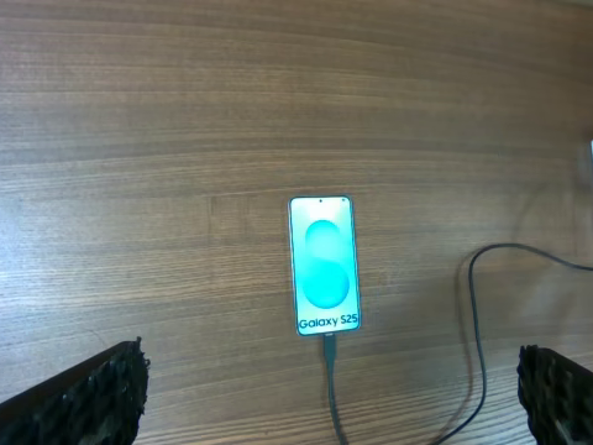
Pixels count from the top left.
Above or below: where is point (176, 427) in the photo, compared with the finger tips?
below
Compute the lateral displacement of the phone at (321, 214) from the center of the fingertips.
0.020 meters to the left
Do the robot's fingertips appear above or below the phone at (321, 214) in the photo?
below
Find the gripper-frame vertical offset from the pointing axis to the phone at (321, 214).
0.111 meters down
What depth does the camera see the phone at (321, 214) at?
0.436 meters
